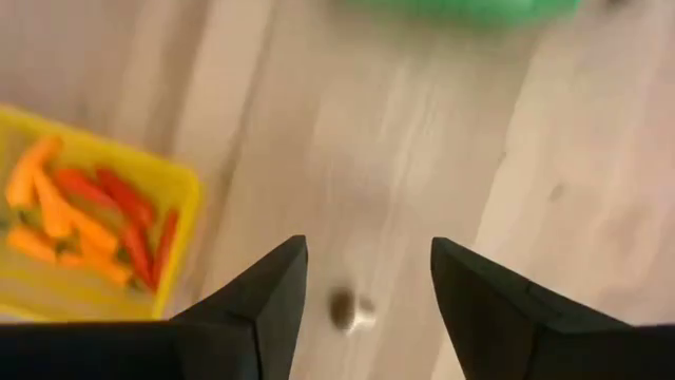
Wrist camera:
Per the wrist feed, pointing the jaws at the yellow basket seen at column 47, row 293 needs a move down.
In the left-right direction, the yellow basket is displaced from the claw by 0.22 meters to the left.
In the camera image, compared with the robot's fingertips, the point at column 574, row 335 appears lower.
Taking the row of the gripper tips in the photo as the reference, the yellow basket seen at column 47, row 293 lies below it.
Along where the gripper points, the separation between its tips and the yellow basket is 0.11 meters.
